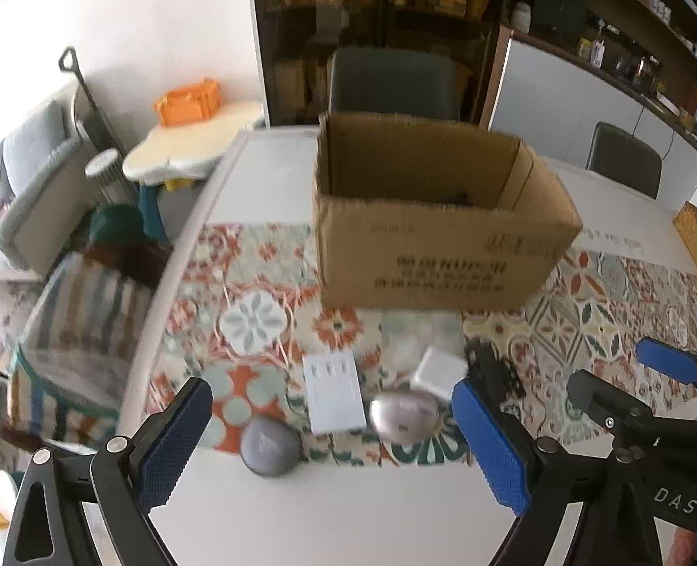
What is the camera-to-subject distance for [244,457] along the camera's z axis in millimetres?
216

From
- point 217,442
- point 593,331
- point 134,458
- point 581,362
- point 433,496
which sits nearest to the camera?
point 134,458

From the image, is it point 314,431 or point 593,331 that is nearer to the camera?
point 314,431

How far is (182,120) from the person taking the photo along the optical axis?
1136 millimetres

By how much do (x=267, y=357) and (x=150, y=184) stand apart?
1.18 m

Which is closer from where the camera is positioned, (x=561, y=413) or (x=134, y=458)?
(x=134, y=458)

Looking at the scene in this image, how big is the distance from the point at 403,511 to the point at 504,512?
10.1cm

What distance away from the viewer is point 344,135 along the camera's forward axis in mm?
303

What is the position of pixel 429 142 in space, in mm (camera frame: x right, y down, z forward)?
(89, -153, 305)

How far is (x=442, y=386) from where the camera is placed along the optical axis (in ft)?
0.83

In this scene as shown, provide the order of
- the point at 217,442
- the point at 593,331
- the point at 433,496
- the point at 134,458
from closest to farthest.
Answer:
the point at 134,458
the point at 433,496
the point at 217,442
the point at 593,331

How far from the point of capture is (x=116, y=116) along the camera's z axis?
122.0cm

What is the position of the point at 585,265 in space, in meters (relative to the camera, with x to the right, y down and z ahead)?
(0.374, -0.032, 0.384)

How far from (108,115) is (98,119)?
0.27 meters

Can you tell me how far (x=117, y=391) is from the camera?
0.29m

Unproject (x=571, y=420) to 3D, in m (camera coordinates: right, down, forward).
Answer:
(0.252, 0.149, 0.252)

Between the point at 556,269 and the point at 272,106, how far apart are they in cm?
112.1

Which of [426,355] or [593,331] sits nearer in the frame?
[426,355]

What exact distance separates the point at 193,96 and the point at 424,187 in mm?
1234

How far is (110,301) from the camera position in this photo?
1.092ft

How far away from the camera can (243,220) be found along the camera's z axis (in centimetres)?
40.9

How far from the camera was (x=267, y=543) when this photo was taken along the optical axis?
0.621ft

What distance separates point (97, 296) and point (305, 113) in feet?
3.65
